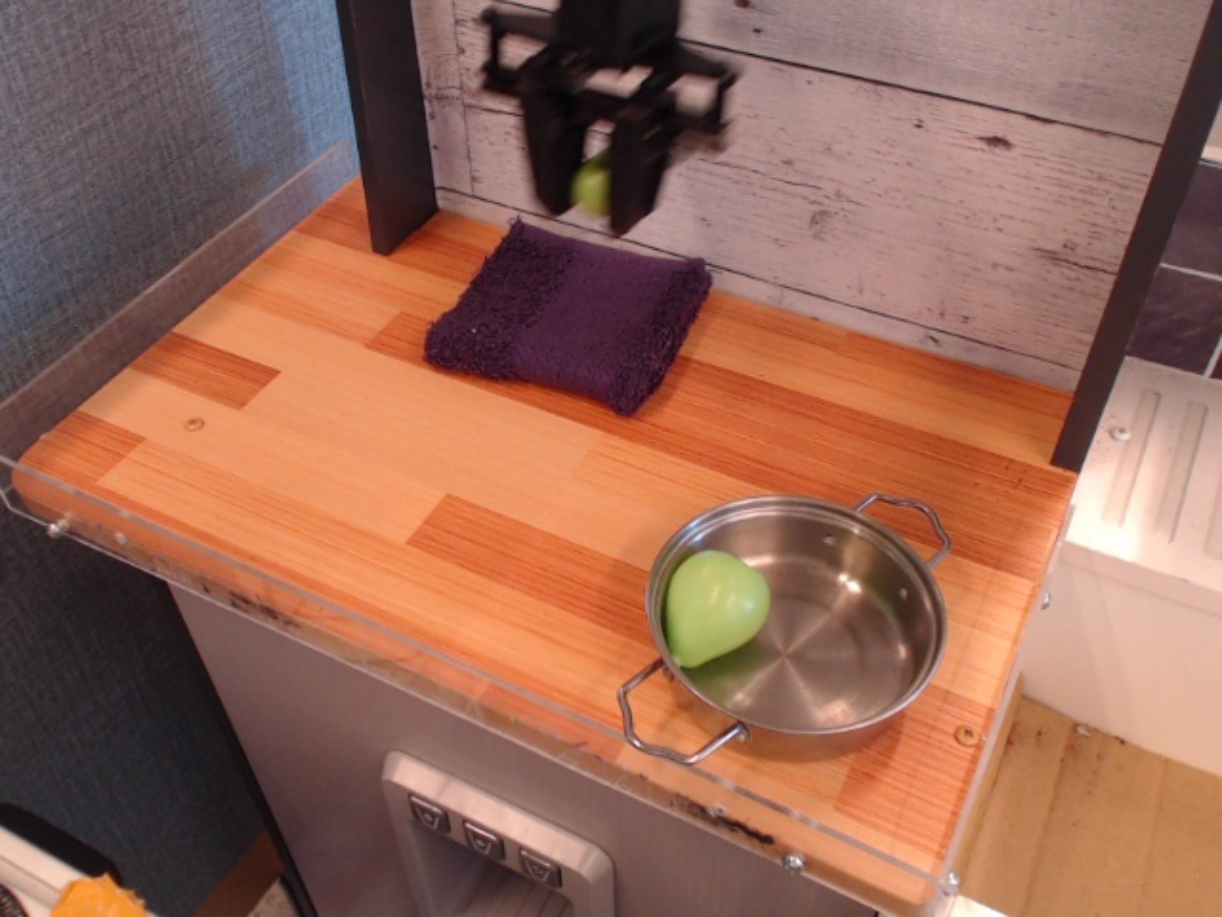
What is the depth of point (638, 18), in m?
0.401
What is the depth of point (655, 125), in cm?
41.2
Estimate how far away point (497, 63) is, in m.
0.437
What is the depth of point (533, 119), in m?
0.428
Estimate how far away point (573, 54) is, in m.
0.405
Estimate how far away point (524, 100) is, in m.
0.425
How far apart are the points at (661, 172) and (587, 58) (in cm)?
5.6
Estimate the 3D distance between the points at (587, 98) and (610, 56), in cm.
2.4
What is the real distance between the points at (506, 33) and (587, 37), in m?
0.036
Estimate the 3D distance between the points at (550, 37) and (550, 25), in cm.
1.1
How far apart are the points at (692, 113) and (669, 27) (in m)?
0.039
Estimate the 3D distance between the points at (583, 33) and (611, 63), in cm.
1.4
